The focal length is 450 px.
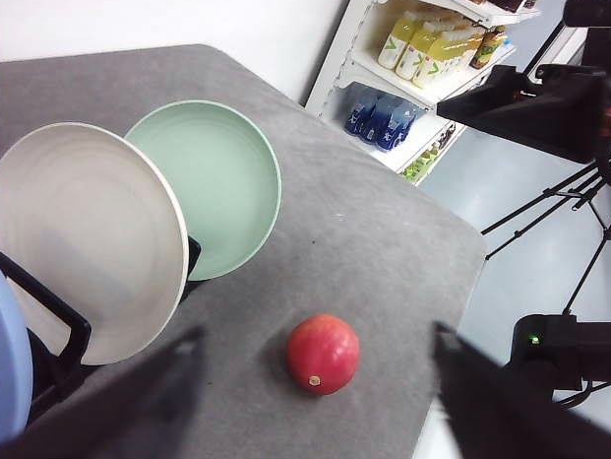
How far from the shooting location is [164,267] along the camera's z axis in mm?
388

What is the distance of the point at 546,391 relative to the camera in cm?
50.2

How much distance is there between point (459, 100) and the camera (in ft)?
1.255

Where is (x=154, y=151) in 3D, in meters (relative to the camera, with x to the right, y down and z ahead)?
(-0.177, -0.092, 0.535)

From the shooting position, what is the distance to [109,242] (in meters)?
0.405

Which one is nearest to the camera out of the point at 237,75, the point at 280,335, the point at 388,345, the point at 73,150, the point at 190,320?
the point at 73,150

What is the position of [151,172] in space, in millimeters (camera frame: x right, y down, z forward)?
(-124, -46, 365)

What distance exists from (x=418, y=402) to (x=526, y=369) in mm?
131

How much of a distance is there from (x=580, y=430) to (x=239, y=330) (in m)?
0.462

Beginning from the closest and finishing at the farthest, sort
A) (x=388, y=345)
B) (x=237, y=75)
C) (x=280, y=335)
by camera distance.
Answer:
(x=280, y=335) → (x=388, y=345) → (x=237, y=75)

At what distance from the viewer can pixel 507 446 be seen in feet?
0.275

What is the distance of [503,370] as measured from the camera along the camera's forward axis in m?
0.099

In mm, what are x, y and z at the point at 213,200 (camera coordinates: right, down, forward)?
(-109, -34, 529)

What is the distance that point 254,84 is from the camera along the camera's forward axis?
102.5 cm

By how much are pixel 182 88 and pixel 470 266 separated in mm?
641

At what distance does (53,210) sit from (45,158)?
0.154 ft

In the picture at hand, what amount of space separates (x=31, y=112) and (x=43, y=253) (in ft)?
1.071

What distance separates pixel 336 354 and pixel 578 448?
0.401 metres

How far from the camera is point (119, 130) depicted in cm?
69.0

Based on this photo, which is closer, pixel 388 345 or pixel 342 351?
pixel 342 351

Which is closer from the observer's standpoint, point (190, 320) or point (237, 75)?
point (190, 320)

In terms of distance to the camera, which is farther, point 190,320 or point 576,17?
point 190,320

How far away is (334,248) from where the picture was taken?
692 mm
